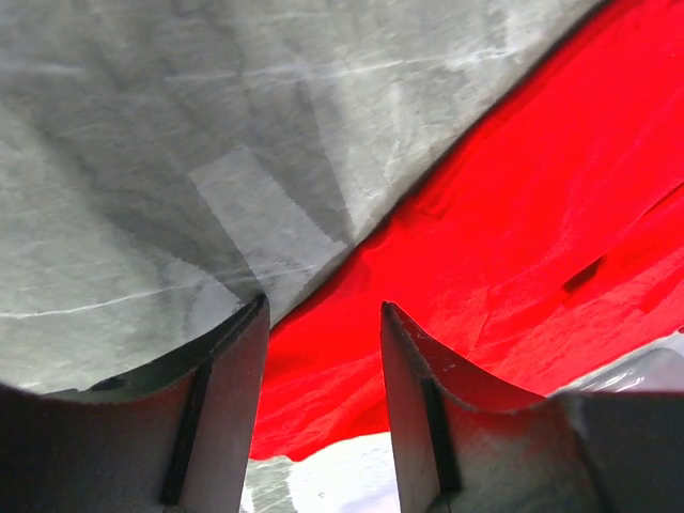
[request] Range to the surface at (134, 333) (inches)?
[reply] ~5.4in
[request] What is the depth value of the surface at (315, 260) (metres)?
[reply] ~0.141m
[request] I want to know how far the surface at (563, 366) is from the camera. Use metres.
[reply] ~0.454m
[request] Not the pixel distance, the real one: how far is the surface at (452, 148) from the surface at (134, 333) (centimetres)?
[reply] ~11.7cm
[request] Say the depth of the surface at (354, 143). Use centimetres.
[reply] ~10.8cm
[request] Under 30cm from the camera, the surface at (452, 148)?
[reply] yes
